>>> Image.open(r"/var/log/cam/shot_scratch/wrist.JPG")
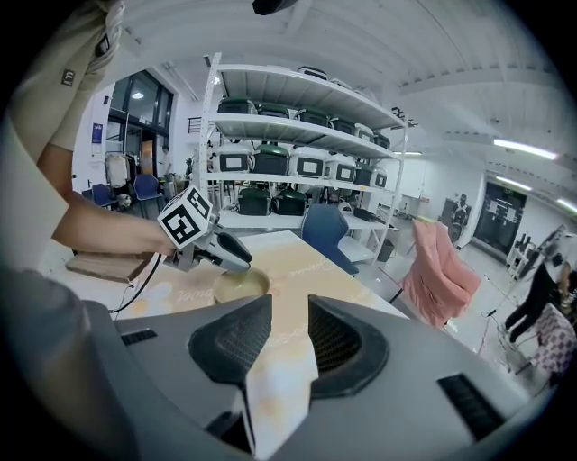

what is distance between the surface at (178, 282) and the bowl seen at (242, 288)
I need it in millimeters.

187 mm.

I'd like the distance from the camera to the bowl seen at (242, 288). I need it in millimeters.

308 mm.

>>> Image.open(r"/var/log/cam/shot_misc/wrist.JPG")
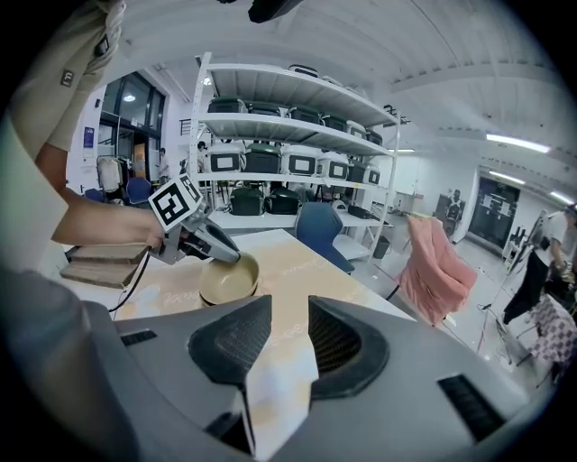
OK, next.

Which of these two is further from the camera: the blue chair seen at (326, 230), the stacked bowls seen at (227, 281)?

The blue chair.

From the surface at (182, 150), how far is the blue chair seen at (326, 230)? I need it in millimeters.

7284 mm.

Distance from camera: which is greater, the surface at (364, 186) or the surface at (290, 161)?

The surface at (364, 186).

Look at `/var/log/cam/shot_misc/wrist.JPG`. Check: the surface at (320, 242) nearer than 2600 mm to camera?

Yes.

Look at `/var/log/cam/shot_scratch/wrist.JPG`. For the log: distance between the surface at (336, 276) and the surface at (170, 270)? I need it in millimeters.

513 mm.

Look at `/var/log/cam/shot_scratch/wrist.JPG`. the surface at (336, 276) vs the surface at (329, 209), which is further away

The surface at (329, 209).

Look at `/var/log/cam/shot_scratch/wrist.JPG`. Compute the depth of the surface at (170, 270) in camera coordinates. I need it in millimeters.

328 mm.

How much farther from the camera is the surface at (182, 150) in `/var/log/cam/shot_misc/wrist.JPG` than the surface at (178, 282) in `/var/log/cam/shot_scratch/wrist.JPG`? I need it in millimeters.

4412 mm.

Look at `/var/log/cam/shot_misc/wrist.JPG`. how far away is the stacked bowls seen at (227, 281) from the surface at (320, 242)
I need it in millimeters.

1047 mm.

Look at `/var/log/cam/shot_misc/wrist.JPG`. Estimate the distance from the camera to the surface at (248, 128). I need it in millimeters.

998 mm.

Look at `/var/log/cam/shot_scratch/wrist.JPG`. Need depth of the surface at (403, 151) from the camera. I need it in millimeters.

1163 mm.

